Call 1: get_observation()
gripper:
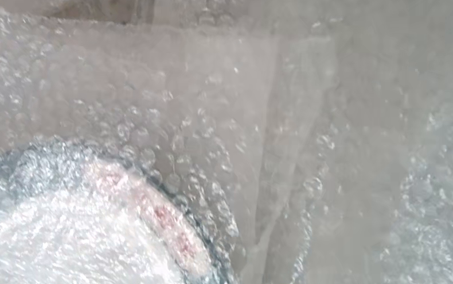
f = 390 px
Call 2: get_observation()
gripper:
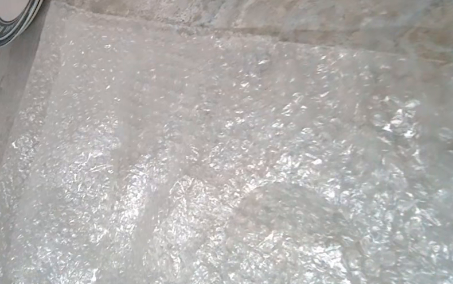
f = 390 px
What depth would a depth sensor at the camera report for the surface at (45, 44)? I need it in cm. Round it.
44 cm
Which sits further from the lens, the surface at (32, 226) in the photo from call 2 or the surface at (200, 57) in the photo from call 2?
The surface at (32, 226) in the photo from call 2
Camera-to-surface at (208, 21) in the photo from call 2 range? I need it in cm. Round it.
32 cm
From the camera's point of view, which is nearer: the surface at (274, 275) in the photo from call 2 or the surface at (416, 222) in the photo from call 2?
The surface at (416, 222) in the photo from call 2
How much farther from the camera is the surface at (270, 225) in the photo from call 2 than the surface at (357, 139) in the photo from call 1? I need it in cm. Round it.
5 cm
